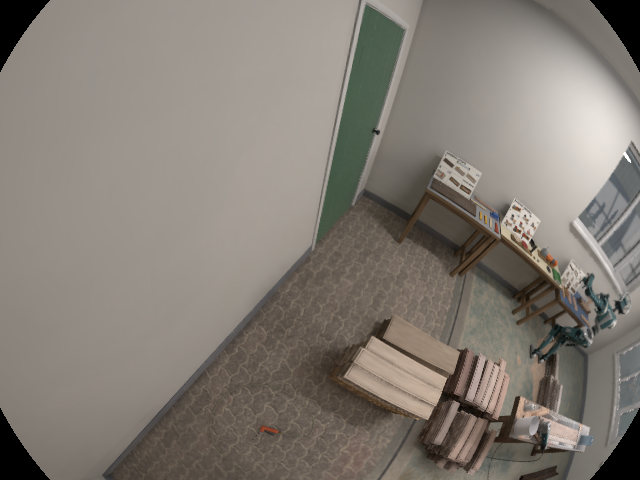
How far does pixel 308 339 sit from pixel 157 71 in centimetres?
177.3

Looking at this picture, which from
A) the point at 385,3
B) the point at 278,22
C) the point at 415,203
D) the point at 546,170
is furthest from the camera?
the point at 415,203

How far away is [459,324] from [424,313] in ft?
1.500

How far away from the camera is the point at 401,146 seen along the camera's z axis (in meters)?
2.032

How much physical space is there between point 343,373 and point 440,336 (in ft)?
3.989

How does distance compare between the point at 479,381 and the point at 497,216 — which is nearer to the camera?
the point at 479,381

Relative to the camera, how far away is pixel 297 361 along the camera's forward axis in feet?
4.846

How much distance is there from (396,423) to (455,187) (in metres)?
2.141

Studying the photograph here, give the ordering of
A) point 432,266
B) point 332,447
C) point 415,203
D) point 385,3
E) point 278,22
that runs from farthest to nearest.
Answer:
point 415,203 > point 432,266 > point 332,447 > point 385,3 > point 278,22

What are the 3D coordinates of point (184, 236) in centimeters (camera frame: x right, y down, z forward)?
(-46.5, -1.2, 64.8)

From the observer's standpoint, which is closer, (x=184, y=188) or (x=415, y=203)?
(x=184, y=188)

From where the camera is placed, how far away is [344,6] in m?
0.525

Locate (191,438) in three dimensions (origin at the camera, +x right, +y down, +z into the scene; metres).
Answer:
(-0.955, 1.475, 0.926)

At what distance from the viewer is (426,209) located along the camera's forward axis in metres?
2.326

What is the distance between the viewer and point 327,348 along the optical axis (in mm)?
1570

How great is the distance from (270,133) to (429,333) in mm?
2010

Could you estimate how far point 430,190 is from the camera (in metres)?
1.684

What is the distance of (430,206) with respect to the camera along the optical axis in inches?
89.31

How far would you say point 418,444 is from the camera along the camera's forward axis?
1081 millimetres

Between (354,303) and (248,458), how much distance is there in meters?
1.582

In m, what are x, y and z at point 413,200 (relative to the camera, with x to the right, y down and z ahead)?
(1.094, -0.462, 2.362)

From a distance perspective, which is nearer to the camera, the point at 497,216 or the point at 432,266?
the point at 497,216

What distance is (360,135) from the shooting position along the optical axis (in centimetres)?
155.4
